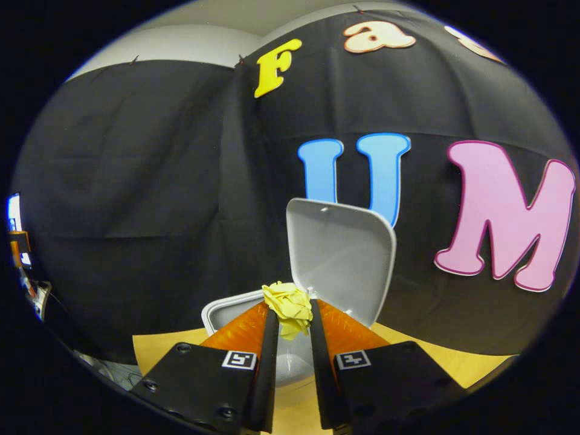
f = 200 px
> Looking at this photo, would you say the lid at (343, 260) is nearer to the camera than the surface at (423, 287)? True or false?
True.
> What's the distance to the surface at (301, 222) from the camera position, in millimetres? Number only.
271
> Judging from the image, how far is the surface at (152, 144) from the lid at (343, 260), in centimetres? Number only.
94.2
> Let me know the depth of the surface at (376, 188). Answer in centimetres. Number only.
41.0
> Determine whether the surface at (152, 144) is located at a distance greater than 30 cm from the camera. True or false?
True.
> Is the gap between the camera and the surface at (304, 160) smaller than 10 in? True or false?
False.
